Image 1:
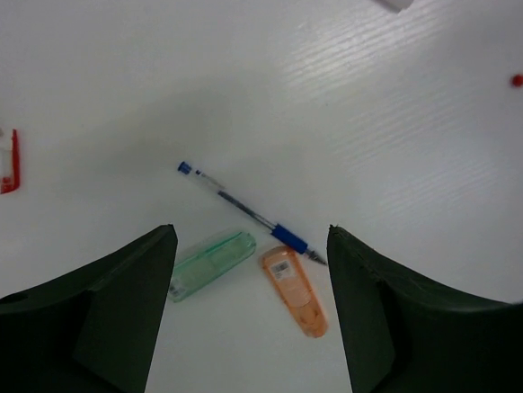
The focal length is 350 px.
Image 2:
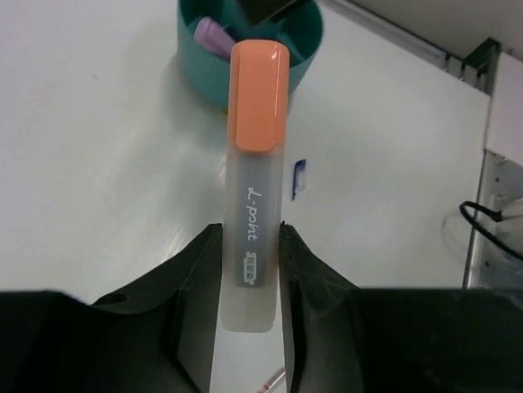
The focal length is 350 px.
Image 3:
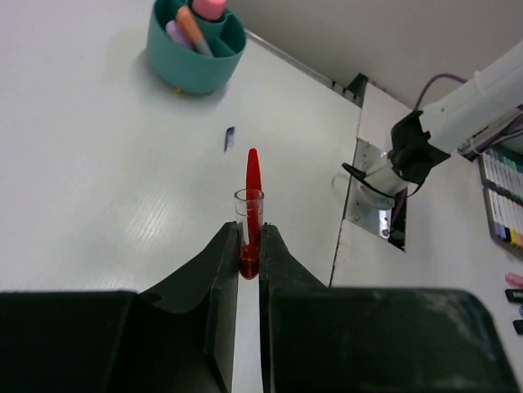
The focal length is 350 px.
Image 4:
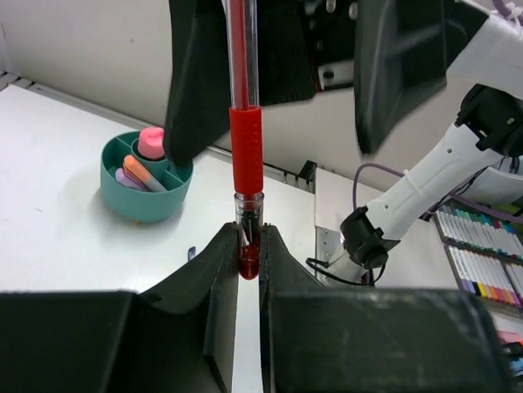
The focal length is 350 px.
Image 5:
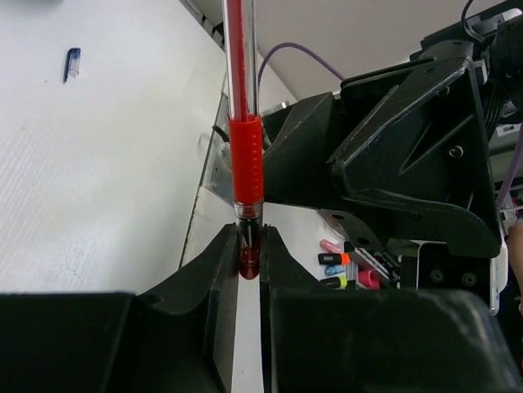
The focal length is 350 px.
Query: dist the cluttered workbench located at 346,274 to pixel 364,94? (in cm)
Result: Approximately 74.1 cm
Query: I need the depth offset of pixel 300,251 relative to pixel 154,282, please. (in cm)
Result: Approximately 30.4 cm
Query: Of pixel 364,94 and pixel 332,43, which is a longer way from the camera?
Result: Pixel 332,43
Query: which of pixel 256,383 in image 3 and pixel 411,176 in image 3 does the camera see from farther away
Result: Pixel 411,176 in image 3
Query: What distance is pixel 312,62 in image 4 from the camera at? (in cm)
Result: Approximately 18.0 cm
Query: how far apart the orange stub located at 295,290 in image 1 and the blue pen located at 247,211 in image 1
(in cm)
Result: Approximately 7.3 cm
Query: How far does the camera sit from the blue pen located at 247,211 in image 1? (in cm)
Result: Approximately 26.7 cm
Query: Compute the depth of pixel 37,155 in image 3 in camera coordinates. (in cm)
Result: Approximately 43.2 cm
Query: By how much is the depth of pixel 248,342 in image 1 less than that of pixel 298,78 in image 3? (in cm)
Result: 42.1 cm
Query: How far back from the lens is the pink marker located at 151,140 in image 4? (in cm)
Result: Approximately 53.3 cm
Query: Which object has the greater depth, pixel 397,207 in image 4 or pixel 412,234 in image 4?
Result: Pixel 412,234 in image 4
